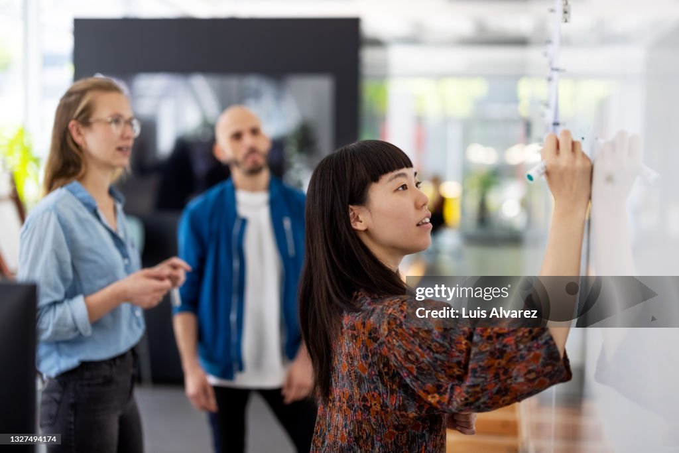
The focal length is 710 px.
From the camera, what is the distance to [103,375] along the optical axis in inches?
78.5

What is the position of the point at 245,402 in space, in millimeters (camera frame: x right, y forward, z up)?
(-364, 2766, -684)

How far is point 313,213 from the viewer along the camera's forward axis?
1408 millimetres

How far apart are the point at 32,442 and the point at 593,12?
1.77 metres

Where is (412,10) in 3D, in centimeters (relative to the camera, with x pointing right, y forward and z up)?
(101, 981, 297)

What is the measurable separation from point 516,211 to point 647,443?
1341 cm

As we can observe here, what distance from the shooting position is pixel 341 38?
5.07 meters

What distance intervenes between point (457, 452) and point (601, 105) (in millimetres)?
2444

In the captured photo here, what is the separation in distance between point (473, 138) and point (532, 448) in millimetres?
11745

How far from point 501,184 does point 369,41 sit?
397 cm

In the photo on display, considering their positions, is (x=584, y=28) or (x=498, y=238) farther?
(x=498, y=238)

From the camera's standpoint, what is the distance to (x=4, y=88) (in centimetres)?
533

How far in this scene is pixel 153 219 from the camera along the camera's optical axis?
5.45 m

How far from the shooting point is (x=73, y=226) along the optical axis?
78.0 inches

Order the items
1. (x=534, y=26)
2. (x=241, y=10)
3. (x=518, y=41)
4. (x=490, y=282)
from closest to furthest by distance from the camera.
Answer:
(x=490, y=282), (x=534, y=26), (x=241, y=10), (x=518, y=41)

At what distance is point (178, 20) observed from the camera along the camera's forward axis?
5.14 meters

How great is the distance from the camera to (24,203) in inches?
186

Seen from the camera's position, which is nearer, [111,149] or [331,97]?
[111,149]

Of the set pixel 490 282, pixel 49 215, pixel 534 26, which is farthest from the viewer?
pixel 534 26

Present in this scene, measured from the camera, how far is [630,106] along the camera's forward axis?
1.42m

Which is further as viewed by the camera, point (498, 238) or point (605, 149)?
point (498, 238)

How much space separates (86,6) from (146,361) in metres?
3.37

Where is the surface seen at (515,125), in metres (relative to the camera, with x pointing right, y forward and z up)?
(3.63, 14.72, 2.09)
